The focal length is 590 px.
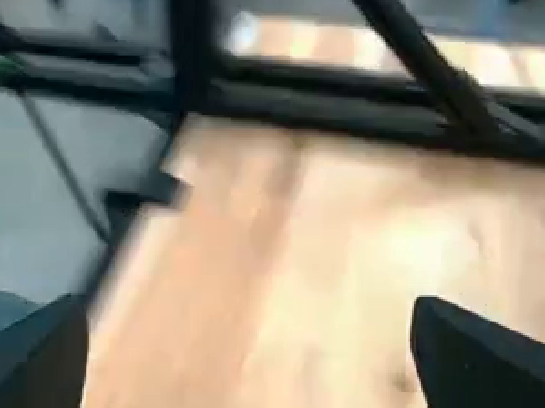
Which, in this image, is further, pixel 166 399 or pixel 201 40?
pixel 201 40

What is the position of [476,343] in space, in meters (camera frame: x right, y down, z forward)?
(0.029, 0.020, 0.088)

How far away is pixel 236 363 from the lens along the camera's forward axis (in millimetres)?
325

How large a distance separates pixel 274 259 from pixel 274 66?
7.70 inches

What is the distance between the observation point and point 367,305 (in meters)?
0.358

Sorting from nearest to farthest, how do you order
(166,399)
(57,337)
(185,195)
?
1. (57,337)
2. (166,399)
3. (185,195)

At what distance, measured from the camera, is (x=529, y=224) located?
1.339 ft

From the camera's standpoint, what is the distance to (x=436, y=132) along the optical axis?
1.508 ft

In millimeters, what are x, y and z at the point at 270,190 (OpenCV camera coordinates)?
(-3, -10, 434)

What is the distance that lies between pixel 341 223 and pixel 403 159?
0.277 feet

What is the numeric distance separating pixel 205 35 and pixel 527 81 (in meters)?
0.266

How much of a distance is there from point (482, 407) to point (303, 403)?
9.15 inches

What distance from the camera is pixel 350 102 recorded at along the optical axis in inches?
19.37

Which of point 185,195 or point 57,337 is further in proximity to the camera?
point 185,195

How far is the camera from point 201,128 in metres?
0.482

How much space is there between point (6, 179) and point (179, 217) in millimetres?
1023

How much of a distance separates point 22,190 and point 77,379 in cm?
127.0

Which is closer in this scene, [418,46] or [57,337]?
[57,337]

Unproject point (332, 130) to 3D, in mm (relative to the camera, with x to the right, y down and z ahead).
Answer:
(46, -59, 484)

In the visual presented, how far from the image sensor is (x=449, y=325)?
95 millimetres

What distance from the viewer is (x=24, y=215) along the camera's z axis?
1188 mm

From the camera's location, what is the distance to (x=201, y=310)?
1.157ft

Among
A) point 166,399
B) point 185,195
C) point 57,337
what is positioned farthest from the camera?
point 185,195
